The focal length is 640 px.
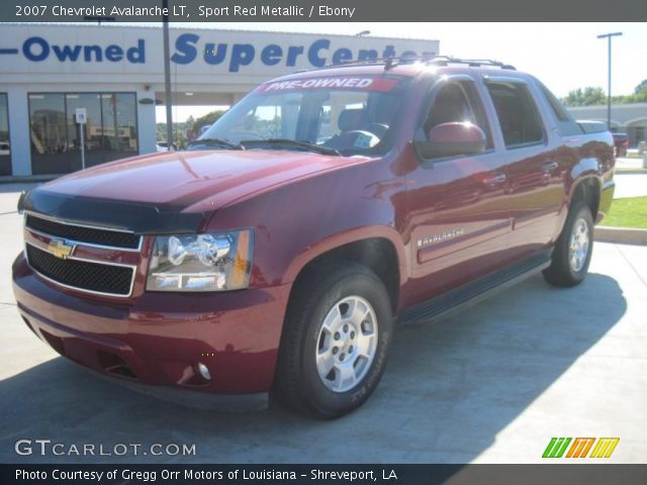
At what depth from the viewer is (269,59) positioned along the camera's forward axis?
25406mm

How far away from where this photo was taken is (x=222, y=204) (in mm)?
2885

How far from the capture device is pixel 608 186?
21.7ft

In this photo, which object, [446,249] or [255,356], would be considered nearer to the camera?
[255,356]

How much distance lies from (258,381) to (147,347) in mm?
535

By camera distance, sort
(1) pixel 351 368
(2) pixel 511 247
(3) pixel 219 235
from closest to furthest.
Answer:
1. (3) pixel 219 235
2. (1) pixel 351 368
3. (2) pixel 511 247

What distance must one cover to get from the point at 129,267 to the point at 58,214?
61 centimetres

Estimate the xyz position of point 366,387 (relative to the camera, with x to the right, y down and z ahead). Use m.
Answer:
(0.24, 0.81, 3.54)

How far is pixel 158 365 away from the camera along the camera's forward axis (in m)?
2.91

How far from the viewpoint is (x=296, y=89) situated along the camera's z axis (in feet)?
15.2

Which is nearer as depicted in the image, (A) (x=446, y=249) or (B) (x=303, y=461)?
(B) (x=303, y=461)

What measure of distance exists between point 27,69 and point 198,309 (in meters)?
22.7

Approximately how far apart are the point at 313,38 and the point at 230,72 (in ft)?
11.9

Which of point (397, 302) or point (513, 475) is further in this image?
point (397, 302)

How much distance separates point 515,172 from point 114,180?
2.90 meters

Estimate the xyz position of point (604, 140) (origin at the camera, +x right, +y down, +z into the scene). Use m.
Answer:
(2.86, -1.03, 6.49)

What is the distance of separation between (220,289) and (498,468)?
1.54m

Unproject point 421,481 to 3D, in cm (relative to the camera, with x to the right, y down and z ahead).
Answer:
(44, 108, 288)

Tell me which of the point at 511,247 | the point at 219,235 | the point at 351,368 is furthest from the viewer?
the point at 511,247

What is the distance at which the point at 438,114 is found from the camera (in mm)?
4348

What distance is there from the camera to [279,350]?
309cm

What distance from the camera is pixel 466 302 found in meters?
4.25

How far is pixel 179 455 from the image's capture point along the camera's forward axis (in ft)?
10.1
